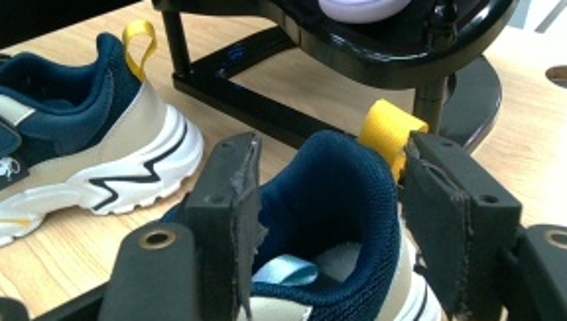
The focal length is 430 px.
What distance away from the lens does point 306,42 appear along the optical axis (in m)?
0.249

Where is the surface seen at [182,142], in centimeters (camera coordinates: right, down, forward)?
(-6.9, -1.2, 29.5)

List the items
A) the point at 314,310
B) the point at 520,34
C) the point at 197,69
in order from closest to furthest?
the point at 314,310, the point at 197,69, the point at 520,34

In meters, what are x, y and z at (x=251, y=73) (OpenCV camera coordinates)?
(-0.032, -0.086, 0.424)

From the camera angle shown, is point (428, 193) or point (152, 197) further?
point (152, 197)

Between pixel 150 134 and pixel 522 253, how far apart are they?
9.71 inches

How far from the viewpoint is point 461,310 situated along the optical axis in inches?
3.01

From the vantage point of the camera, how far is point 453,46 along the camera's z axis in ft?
0.688

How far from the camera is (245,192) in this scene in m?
0.082

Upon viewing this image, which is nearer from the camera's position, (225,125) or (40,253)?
(40,253)

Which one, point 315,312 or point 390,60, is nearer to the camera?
point 315,312

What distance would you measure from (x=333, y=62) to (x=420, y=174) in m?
0.155

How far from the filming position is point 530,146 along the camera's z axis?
12.19 inches

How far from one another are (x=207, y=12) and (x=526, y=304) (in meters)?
0.289

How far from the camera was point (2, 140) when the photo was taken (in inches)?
9.49

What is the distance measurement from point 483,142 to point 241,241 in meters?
0.287

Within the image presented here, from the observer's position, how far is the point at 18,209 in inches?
10.56

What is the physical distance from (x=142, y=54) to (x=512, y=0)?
21.3cm

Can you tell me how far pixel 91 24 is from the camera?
56.0 centimetres

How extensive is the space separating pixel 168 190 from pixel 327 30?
5.83 inches

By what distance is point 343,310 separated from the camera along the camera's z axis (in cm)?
13.9

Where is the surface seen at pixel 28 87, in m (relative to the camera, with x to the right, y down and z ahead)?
(-0.168, -0.048, 0.284)

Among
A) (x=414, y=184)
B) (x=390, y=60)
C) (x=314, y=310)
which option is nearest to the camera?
(x=414, y=184)
